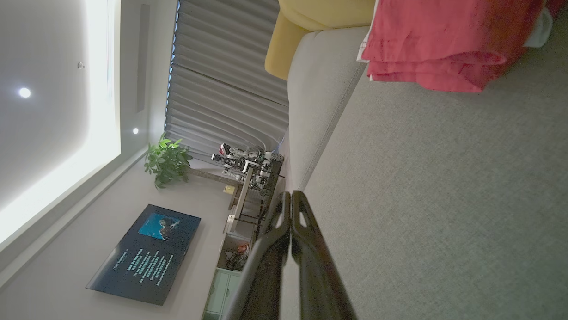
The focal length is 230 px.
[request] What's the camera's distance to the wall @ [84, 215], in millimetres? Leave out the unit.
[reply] 2689
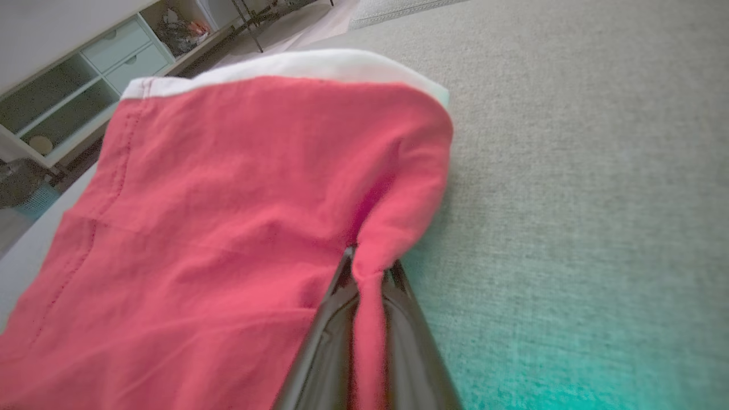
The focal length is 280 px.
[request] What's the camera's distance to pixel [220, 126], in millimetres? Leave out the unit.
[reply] 108
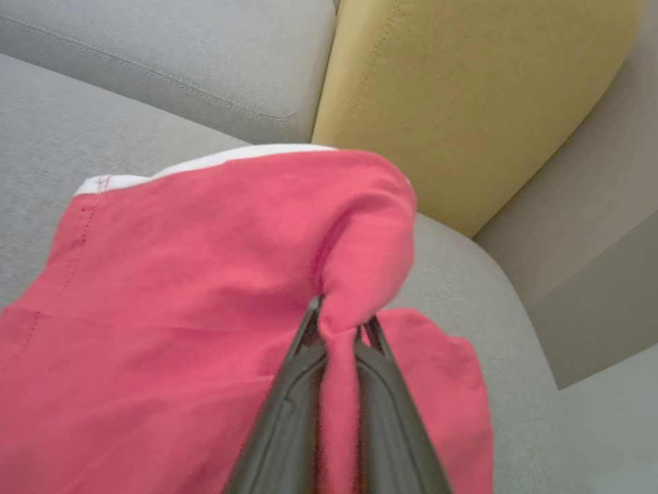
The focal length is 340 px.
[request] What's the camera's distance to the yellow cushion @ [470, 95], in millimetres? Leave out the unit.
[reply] 397
